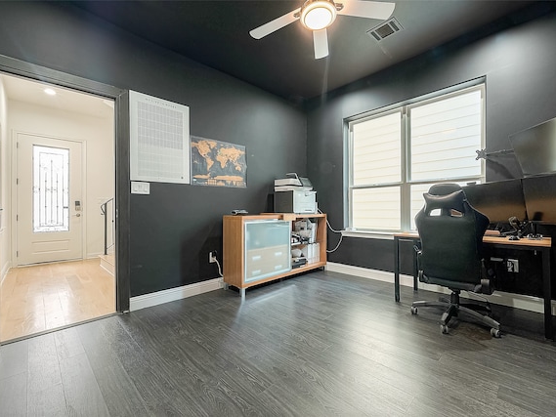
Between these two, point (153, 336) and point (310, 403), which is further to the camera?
point (153, 336)

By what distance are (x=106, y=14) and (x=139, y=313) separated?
2820 mm

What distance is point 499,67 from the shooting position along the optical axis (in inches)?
96.4

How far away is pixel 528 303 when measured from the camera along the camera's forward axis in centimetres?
228

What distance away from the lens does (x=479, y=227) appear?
185 centimetres

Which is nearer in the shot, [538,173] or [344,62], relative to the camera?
[538,173]

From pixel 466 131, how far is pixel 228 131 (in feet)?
9.50

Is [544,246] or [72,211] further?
[72,211]

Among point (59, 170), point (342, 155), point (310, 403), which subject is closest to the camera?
point (310, 403)

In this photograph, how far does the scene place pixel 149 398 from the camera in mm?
1328

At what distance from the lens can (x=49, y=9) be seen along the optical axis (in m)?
2.14

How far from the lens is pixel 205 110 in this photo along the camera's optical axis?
3.14 m

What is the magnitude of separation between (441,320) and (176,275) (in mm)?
2674

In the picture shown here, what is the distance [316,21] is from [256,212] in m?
2.39

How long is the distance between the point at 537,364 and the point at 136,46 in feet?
13.9

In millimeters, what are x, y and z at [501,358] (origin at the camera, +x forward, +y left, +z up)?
(1574, -1475, -990)

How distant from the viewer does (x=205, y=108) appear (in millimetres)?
3135

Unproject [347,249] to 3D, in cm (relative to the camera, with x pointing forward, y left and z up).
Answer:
(377, -107, -63)

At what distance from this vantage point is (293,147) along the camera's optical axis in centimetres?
418

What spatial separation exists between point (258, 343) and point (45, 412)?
3.79 feet

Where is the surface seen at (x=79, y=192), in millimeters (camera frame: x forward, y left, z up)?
(5048, 3902, 310)

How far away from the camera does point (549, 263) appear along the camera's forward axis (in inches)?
70.5

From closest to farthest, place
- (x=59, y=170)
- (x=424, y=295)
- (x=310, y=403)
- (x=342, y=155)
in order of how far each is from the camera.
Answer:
(x=310, y=403)
(x=424, y=295)
(x=342, y=155)
(x=59, y=170)
